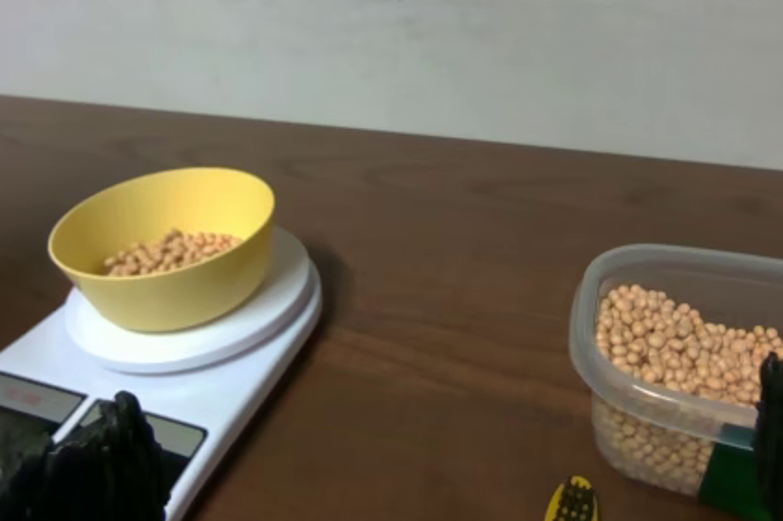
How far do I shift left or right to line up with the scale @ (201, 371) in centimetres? That's 12.5 centimetres left.
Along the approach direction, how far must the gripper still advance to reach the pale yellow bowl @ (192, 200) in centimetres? The pale yellow bowl is 28.5 centimetres ahead.
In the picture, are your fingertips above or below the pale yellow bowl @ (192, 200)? The fingertips appear below the pale yellow bowl @ (192, 200) in the picture.
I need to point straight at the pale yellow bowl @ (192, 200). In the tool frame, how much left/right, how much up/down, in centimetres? Shift 15.9 centimetres left and 7.4 centimetres down.
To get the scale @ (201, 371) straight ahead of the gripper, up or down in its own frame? The gripper should go down.
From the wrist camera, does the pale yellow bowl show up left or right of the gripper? Easy: left.
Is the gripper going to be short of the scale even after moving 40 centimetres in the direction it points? No.
